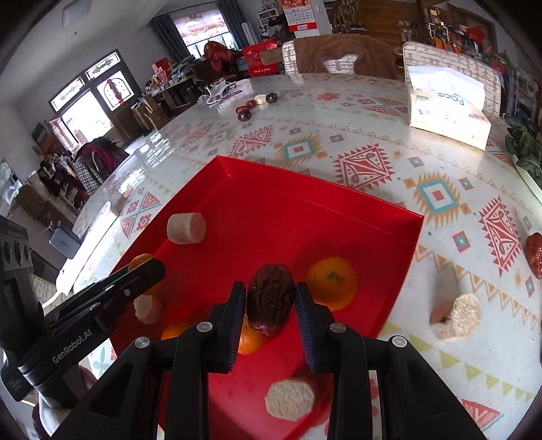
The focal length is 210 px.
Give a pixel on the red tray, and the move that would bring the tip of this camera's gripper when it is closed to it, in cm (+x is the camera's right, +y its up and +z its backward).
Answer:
[339, 217], offset (6.3, 5.1, -4.9)

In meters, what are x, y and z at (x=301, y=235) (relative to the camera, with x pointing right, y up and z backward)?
(0.029, -0.002, -0.180)

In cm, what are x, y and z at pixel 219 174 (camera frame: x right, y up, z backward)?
(-6.3, 7.6, -25.6)

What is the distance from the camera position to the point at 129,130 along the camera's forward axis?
3513 mm

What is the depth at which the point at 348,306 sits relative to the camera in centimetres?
13.4

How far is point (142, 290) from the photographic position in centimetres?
12.5

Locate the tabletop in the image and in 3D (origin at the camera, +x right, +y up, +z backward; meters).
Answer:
[373,135], at (0.146, 0.136, -0.239)

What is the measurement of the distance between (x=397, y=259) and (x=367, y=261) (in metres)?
0.026

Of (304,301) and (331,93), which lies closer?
(304,301)

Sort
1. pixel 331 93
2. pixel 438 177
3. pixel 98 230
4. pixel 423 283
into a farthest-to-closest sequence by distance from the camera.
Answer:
pixel 331 93 > pixel 98 230 > pixel 438 177 > pixel 423 283

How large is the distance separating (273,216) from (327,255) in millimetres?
67

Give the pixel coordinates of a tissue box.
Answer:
(451,112)

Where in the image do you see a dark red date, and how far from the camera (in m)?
(270, 300), 0.106 m

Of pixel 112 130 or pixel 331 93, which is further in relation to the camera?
pixel 112 130

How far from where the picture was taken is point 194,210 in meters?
0.245

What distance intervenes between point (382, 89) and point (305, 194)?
0.389 meters

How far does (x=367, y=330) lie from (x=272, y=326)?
0.226 ft

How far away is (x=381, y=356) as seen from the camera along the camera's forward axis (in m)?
0.060

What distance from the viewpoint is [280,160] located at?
257mm

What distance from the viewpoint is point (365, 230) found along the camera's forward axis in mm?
163

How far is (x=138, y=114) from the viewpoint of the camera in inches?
128.28
